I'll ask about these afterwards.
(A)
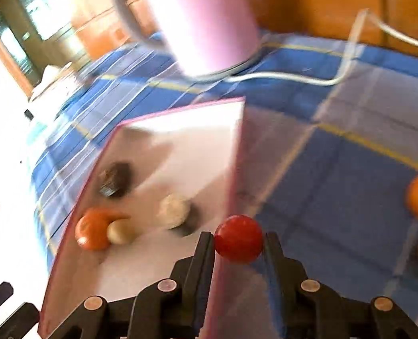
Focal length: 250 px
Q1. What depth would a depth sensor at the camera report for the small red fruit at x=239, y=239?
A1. 11.4 centimeters.

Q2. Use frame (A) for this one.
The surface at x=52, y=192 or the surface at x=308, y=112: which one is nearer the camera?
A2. The surface at x=308, y=112.

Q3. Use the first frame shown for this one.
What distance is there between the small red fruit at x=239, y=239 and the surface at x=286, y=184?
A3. 10.8 centimeters.

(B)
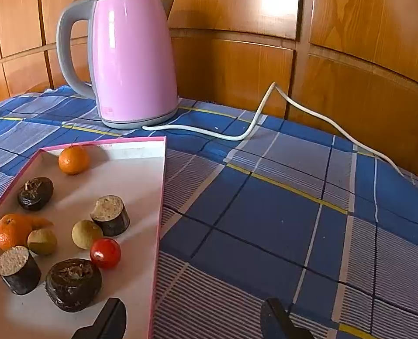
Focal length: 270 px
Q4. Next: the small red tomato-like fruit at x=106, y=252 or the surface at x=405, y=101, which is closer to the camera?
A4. The small red tomato-like fruit at x=106, y=252.

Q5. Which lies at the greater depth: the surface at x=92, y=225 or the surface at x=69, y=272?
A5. The surface at x=92, y=225.

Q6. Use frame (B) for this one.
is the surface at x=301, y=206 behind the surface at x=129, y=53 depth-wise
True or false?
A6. False.

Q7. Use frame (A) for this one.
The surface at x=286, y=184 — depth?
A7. 20.6 centimeters.

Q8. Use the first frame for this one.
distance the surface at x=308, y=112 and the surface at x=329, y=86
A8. 5.6 centimeters.

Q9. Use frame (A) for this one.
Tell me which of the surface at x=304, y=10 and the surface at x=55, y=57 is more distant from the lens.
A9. The surface at x=55, y=57.

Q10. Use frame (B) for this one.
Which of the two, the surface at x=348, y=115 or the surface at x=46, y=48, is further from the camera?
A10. The surface at x=46, y=48.

